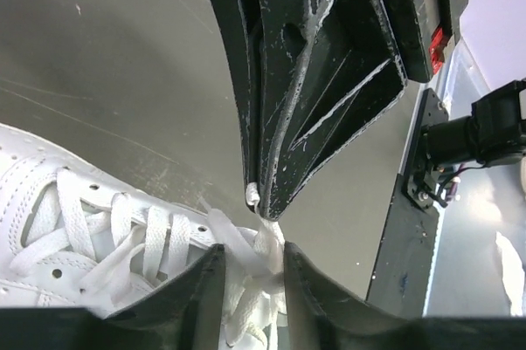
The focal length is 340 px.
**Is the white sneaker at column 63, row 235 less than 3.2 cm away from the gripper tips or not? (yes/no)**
No.

